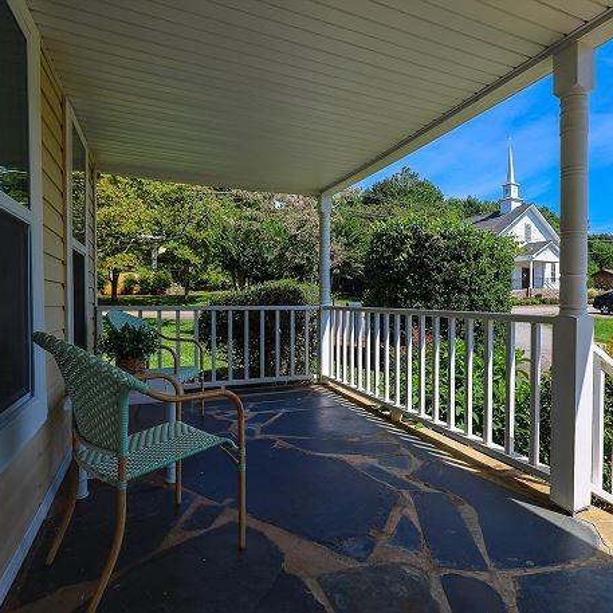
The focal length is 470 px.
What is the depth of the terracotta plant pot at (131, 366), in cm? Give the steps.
Edge pixels: (116, 365), (146, 365)
Actual size ≈ 17.1 cm
Size in pixels = 146 - 116 = 30 px
Distance = focal length × actual size / size in pixels = 470 × 17.1 / 30 = 267.9 cm
